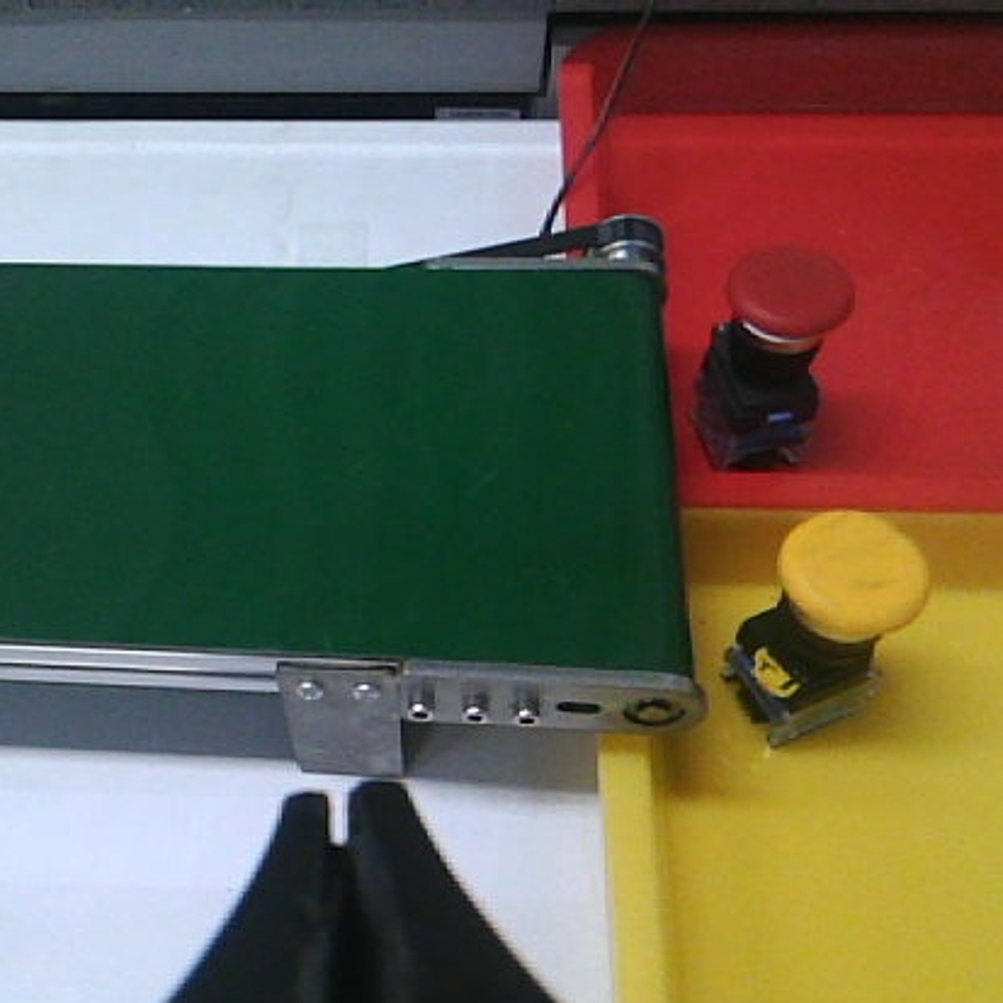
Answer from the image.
farther object (the yellow button at (853, 576) | the red button at (792, 292)) = The red button
the red plastic tray at (928, 151) depth (from camera) = 518 mm
width of the yellow button at (853, 576) = 36 mm
the adjoining yellow plastic tray at (868, 911) to the yellow button at (853, 576) straight line = 101 mm
depth at the adjoining yellow plastic tray at (868, 911) = 343 mm
